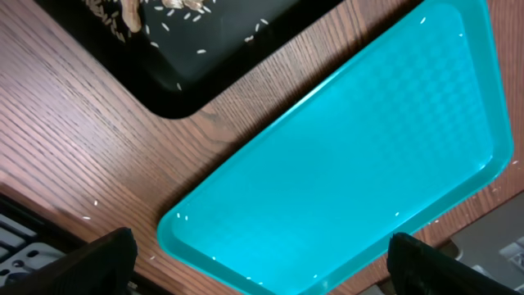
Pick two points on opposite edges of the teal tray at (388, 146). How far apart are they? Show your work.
Real size ≈ 41.3 cm
Edge pixels: (219, 280), (496, 60)
Size in the image = √((496 - 219)² + (280 - 60)²) = 354 px
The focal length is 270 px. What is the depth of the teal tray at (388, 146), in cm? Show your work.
Distance from the camera = focal length × real size / size in the image = 270 × 41.3 / 354 = 31.5 cm
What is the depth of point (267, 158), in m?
0.29
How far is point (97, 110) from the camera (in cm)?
22.9
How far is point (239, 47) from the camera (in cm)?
22.5
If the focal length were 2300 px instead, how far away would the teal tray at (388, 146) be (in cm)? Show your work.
Distance from the camera = focal length × real size / size in the image = 2300 × 41.3 / 354 = 268.3 cm
